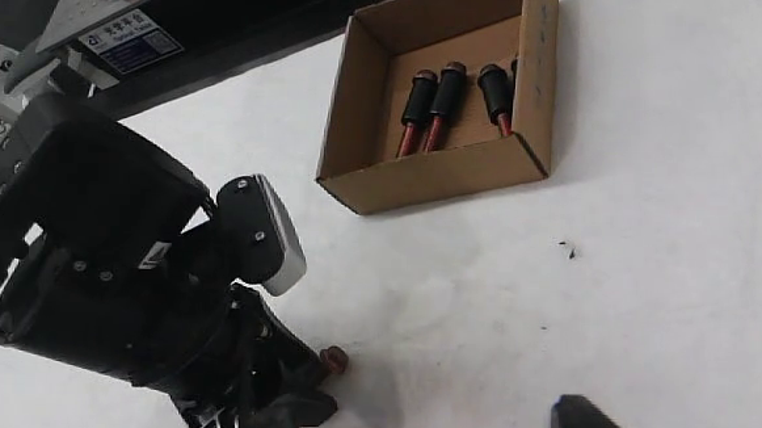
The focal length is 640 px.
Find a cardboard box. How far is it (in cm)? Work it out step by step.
Location: (479, 20)
Edge pixels: (335, 93), (554, 93)
Size in the image = 554 - 335 = 219 px
Real size ~ 15.7 cm
Distance = focal length * real size / size in the image = 640 * 15.7 / 219 = 45.9 cm
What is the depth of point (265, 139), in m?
0.587
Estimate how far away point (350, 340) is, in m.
0.436
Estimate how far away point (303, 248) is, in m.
0.500
